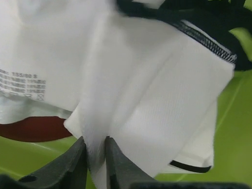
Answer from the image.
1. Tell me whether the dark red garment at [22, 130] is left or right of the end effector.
left
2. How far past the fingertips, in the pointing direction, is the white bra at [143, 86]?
0.031 m
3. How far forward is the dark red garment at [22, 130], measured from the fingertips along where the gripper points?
0.032 m
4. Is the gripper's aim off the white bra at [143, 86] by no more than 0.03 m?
no
